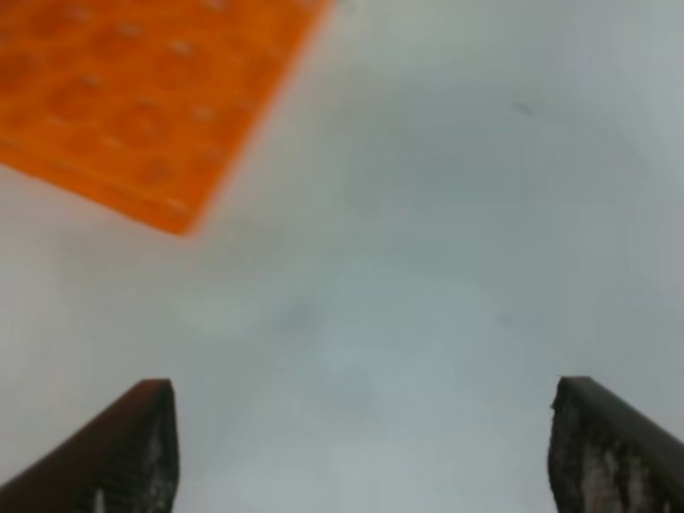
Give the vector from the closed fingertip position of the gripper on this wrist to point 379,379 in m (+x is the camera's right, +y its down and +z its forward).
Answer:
(0.015, 0.029, 0.196)

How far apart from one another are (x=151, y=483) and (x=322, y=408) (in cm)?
21.0

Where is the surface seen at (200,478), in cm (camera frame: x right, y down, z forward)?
(-6.6, 10.1, 30.0)

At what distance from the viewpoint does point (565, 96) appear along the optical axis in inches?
14.81

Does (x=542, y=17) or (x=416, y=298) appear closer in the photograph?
(x=416, y=298)

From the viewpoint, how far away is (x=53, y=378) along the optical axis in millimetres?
317

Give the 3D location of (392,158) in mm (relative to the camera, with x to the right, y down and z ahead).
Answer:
(27, -55, 362)

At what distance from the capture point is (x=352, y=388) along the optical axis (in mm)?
315

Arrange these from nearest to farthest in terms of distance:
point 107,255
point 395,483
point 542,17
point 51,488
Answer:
point 51,488
point 395,483
point 107,255
point 542,17

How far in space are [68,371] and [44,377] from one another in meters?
0.012

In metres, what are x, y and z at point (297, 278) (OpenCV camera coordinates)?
(-0.024, 0.011, 0.336)

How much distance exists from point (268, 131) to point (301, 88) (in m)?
0.035

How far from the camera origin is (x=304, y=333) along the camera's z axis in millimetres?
325

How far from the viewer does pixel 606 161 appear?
360 mm

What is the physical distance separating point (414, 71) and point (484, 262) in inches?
4.95

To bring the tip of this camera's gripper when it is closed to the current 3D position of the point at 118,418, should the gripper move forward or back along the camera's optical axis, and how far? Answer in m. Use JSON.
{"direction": "back", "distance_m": 0.020}

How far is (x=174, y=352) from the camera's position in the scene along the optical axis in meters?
0.322

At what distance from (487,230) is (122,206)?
19.3 centimetres

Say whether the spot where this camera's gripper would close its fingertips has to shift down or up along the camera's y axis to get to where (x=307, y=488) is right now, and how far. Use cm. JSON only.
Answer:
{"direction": "down", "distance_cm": 7.5}

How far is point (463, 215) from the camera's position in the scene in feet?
1.143

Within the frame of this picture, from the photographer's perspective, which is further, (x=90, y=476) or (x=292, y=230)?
(x=292, y=230)

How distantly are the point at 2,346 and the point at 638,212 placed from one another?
0.332 meters

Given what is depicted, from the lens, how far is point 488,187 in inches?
13.95

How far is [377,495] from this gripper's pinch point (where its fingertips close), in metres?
0.194

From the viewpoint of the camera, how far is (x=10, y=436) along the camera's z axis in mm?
308

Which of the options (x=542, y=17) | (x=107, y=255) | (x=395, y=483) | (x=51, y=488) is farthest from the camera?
(x=542, y=17)

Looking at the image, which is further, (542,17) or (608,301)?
(542,17)
